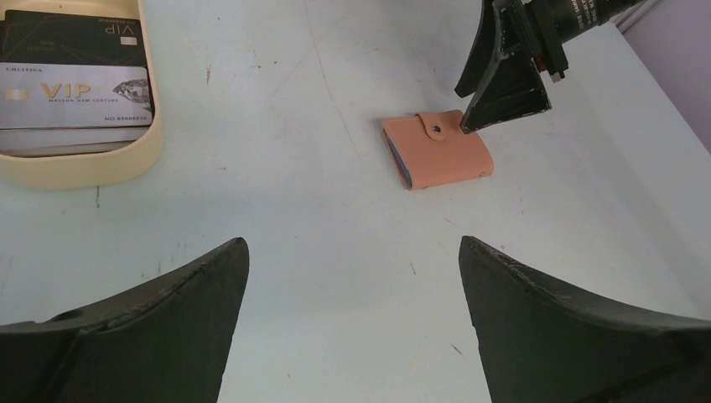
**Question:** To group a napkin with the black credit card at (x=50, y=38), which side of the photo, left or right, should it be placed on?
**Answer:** left

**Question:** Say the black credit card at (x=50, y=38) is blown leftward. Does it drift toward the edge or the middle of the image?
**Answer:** the edge

